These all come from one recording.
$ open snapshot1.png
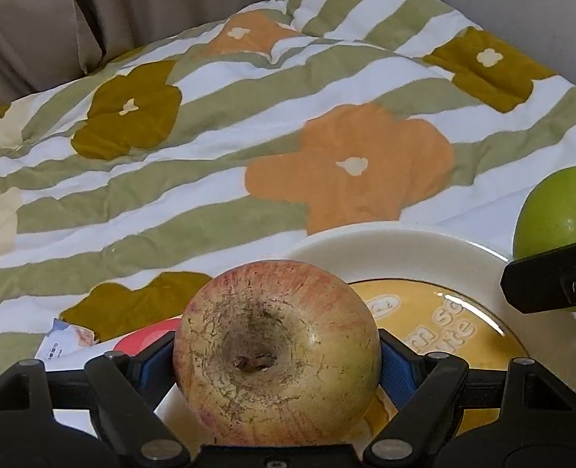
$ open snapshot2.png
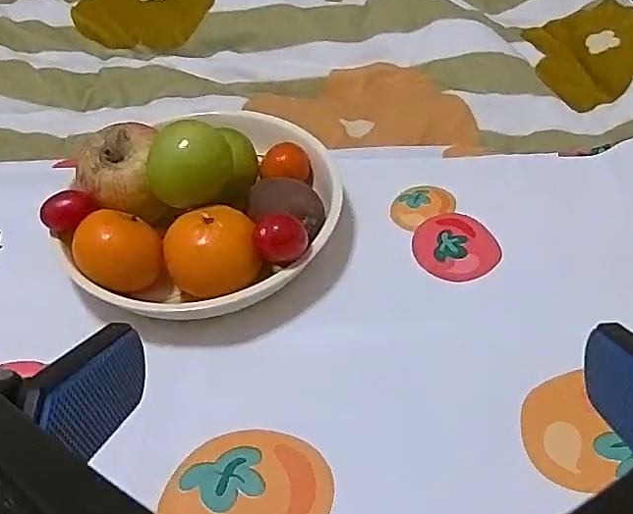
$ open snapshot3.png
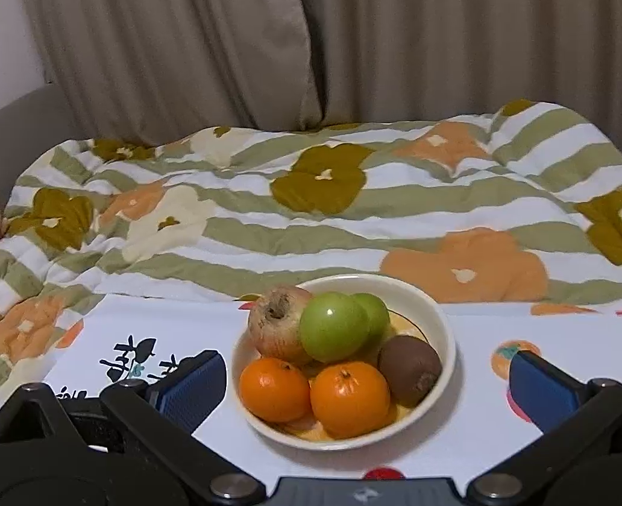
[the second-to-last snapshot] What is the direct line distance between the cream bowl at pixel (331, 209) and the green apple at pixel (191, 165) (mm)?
96 mm
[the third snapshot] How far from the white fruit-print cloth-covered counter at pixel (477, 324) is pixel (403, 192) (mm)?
536 mm
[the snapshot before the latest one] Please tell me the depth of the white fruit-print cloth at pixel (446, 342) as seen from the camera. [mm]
436 mm
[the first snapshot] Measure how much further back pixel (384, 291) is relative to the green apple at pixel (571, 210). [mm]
99 mm
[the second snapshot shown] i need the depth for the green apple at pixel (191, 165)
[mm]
441 mm
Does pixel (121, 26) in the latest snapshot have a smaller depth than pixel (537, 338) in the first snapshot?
no
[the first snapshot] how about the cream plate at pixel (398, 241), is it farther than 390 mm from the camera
no
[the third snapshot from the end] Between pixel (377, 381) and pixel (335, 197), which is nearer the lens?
pixel (377, 381)
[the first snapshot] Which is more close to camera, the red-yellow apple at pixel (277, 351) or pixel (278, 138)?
the red-yellow apple at pixel (277, 351)
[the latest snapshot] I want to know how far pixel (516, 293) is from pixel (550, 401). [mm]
630 mm
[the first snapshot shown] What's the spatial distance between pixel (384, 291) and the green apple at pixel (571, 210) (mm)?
114 mm
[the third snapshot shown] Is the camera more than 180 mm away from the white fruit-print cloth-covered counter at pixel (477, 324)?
yes
